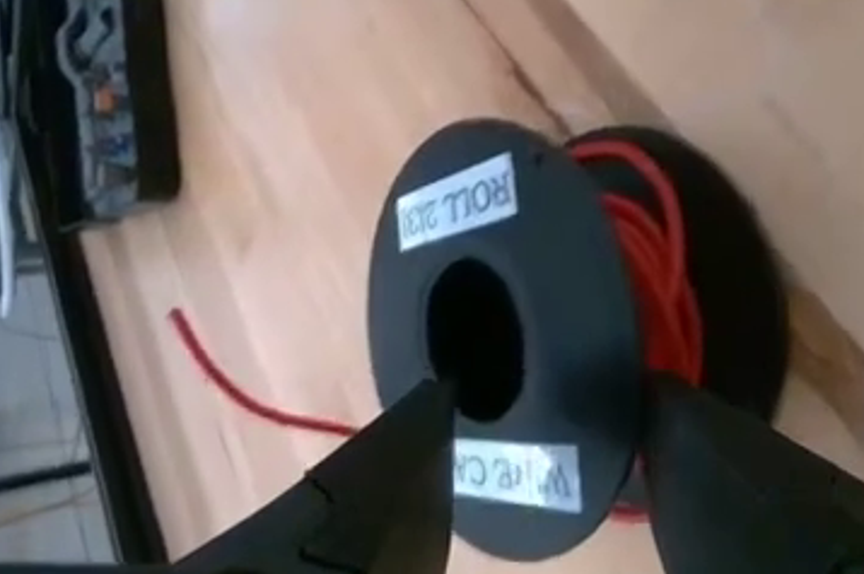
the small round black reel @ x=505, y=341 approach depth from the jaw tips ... 0.7 in
